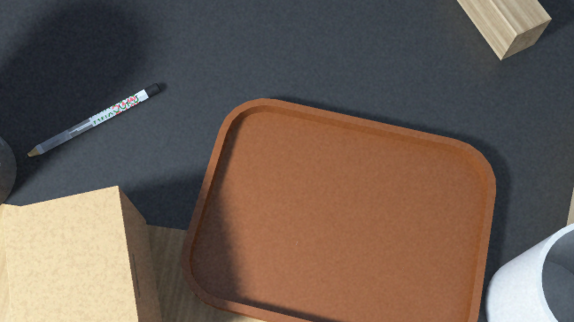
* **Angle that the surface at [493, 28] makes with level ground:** 90 deg
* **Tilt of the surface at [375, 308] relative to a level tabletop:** 0 deg
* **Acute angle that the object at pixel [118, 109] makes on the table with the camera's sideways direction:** 32 deg
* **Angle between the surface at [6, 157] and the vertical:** 2 deg
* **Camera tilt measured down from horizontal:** 68 deg
